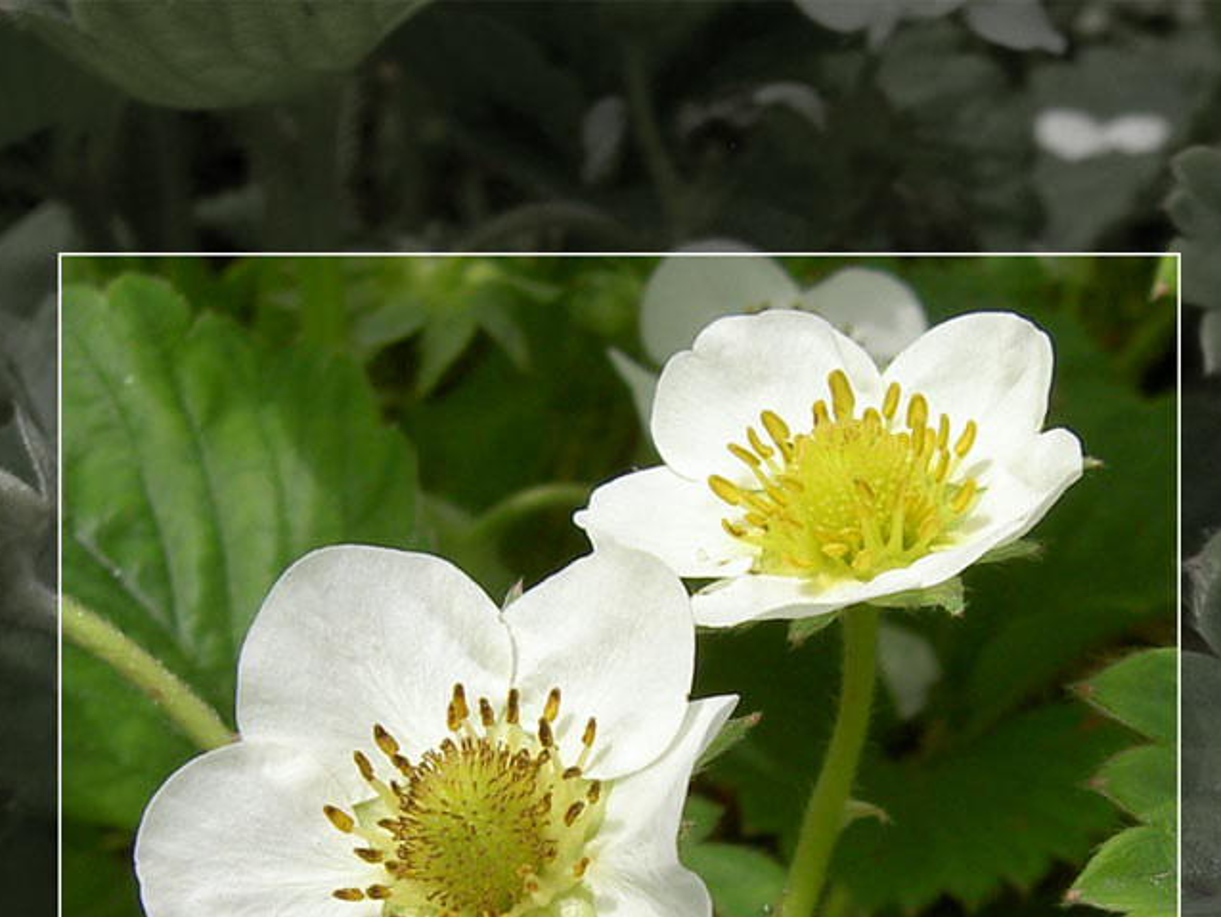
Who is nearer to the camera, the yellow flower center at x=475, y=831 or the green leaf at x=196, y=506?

The yellow flower center

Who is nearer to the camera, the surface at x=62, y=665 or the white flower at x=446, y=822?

The white flower at x=446, y=822

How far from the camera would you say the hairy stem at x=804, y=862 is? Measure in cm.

14.3 centimetres

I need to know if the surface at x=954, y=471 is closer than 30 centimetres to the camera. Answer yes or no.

Yes

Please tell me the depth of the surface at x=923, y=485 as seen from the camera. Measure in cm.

14.4 centimetres

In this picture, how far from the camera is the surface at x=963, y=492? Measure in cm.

14.3 centimetres

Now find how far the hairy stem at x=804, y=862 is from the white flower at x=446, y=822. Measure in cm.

1.8 centimetres

